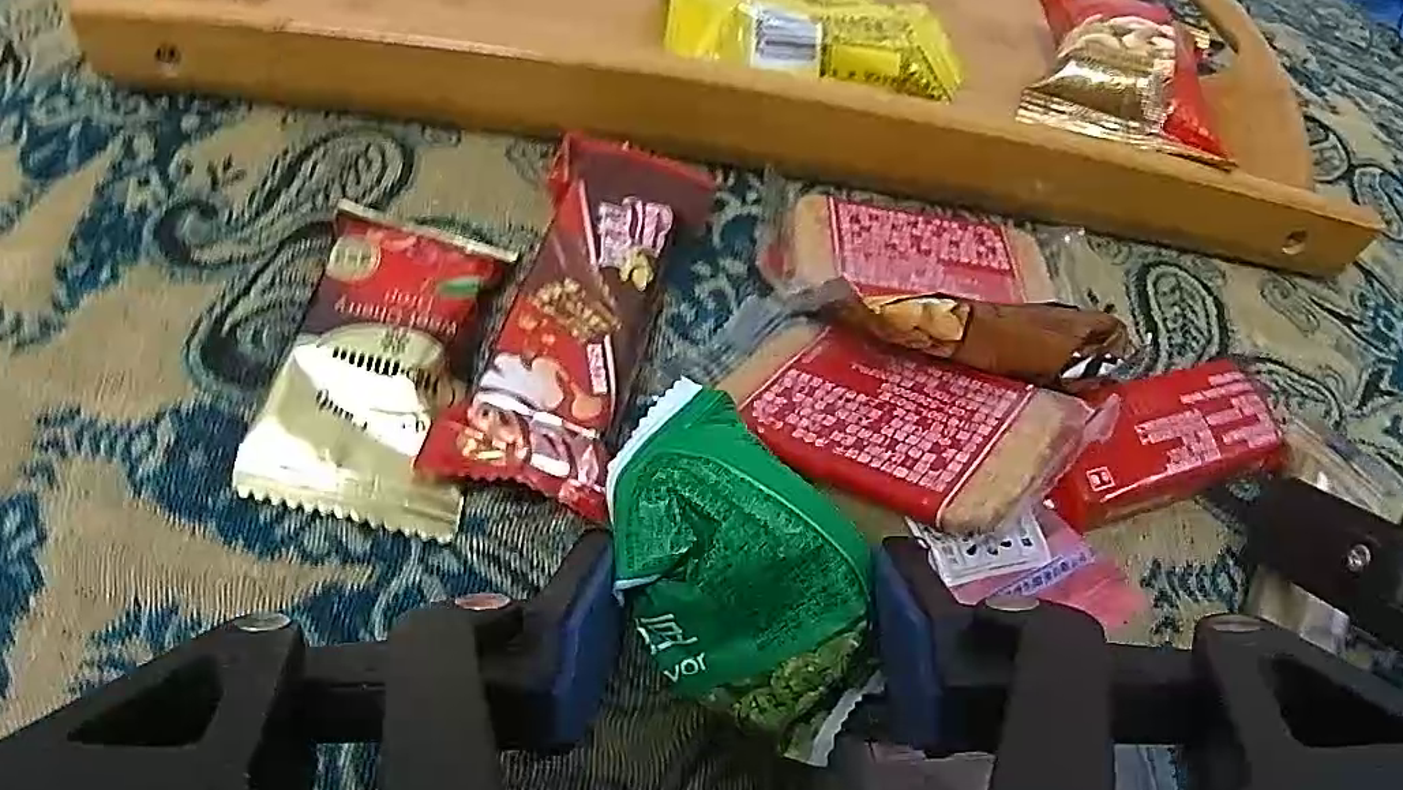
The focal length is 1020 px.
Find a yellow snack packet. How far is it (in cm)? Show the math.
Position in the image: (776, 21)
Edge pixels: (667, 3), (954, 49)
Size in the image = √((954 − 667)² + (49 − 3)²) = 291 px
Real size ≈ 8.3 cm
Distance from the camera = focal length × real size / size in the image = 1020 × 8.3 / 291 = 29.1 cm
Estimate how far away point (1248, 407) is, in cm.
21.6
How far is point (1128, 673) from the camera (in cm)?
9.0
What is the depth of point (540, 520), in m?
0.175
